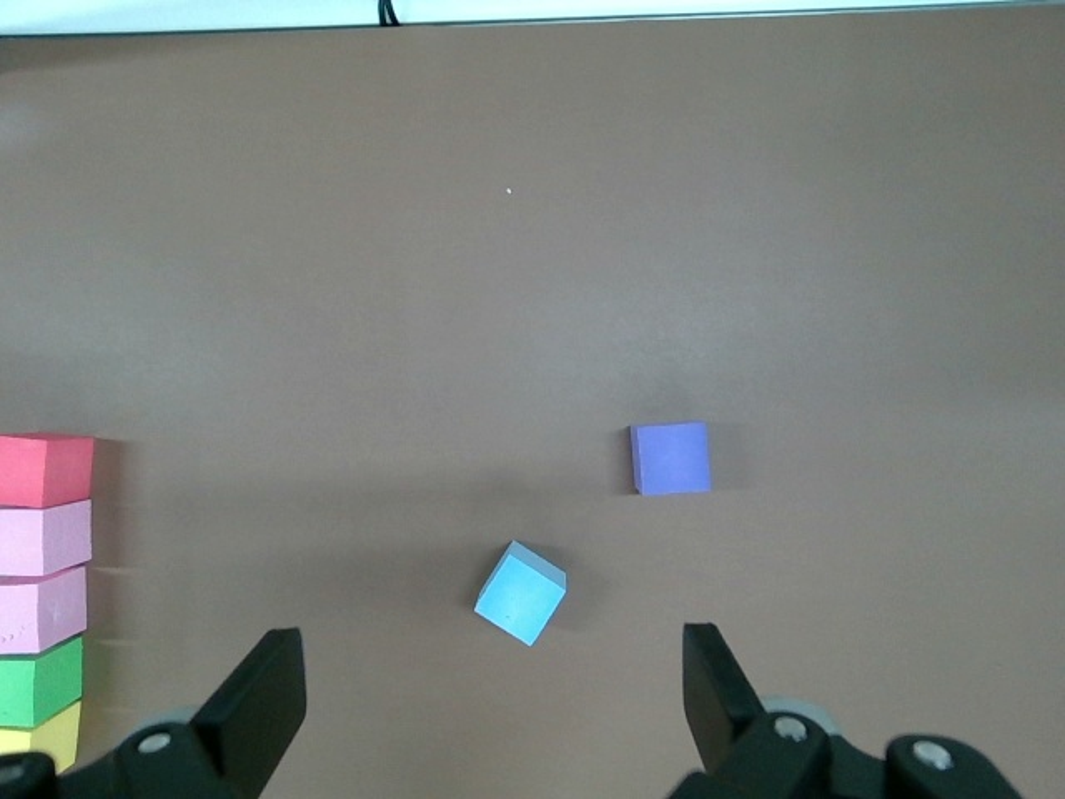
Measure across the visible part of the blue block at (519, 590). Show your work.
Real size ≈ 6.2 cm
Edge pixels: (491, 573), (551, 611)
Size in pixels = √((551 − 491)² + (611 − 573)²) = 71 px
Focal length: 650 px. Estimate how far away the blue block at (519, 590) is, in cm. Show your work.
Distance from the camera = focal length × real size ÷ size in pixels = 650 × 6.2 ÷ 71 = 56.8 cm
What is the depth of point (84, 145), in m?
0.634
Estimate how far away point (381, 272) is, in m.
0.623
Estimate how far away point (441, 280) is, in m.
0.622
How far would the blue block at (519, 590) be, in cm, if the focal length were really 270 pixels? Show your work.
Distance from the camera = focal length × real size ÷ size in pixels = 270 × 6.2 ÷ 71 = 23.6 cm
